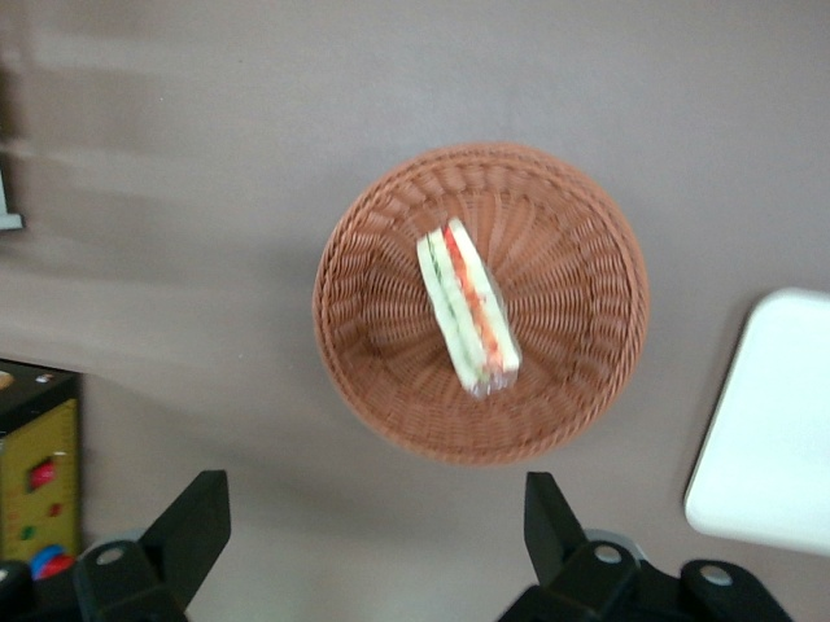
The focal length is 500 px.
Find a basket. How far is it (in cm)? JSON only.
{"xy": [571, 259], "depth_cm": 46.8}
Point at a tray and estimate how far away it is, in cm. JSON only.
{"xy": [772, 428], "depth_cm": 51.4}
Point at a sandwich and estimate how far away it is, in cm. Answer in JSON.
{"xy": [467, 311], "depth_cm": 39.8}
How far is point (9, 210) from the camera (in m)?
0.49
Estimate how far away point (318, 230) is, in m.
0.48
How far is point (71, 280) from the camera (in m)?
0.51
